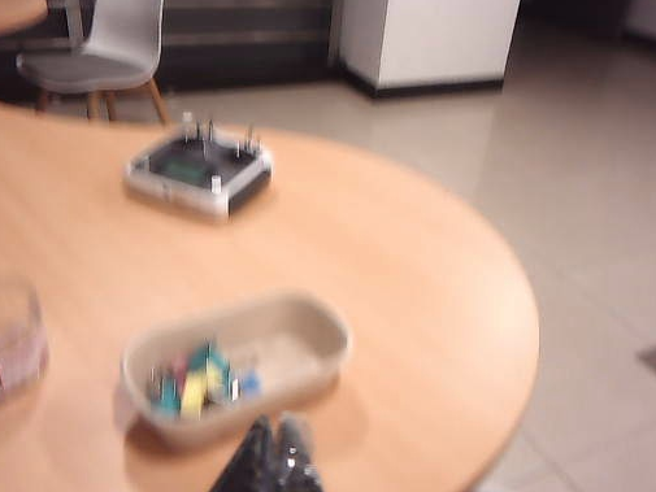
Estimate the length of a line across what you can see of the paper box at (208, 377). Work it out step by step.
Real size ≈ 20.5 cm
Endpoints: (117, 406), (350, 333)
Apparent size = √((350 − 117)² + (406 − 333)²) = 244 px
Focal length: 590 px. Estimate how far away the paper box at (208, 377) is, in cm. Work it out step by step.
Distance = focal length × real size / apparent size = 590 × 20.5 / 244 = 49.6 cm
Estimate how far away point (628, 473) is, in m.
1.425
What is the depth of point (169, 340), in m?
0.513
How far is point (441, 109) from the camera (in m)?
3.705
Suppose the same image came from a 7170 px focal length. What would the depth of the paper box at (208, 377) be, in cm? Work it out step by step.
Distance = focal length × real size / apparent size = 7170 × 20.5 / 244 = 602.4 cm
